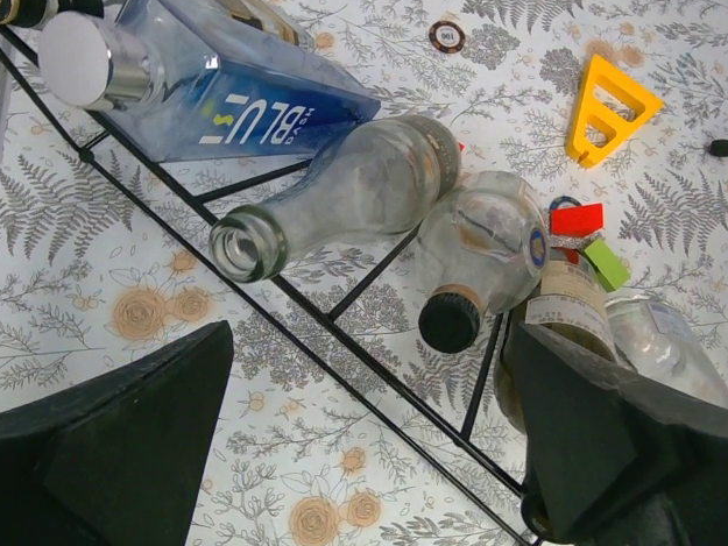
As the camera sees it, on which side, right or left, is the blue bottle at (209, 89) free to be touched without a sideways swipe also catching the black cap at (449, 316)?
Left.
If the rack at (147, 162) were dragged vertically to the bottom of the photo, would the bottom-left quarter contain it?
Yes.
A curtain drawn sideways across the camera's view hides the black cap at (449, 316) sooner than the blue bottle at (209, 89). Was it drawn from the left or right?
Right.
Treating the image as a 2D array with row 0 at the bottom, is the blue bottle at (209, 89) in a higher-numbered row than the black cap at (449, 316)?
Yes.
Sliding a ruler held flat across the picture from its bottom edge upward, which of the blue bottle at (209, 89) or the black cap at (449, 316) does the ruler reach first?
The black cap.
